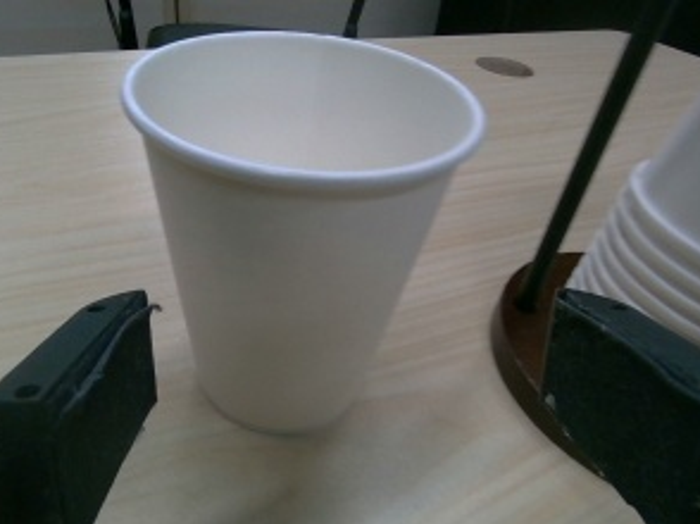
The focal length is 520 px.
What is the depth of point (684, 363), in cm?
6.9
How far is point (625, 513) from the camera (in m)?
0.14
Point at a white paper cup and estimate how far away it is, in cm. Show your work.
Location: (310, 132)
Endpoints: (283, 34), (370, 359)
Size in pixels = √((370 − 283)² + (359 − 34)²) = 336 px
Real size ≈ 9.0 cm
Depth = focal length × real size ÷ size in pixels = 520 × 9.0 ÷ 336 = 13.9 cm
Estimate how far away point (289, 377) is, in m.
0.13
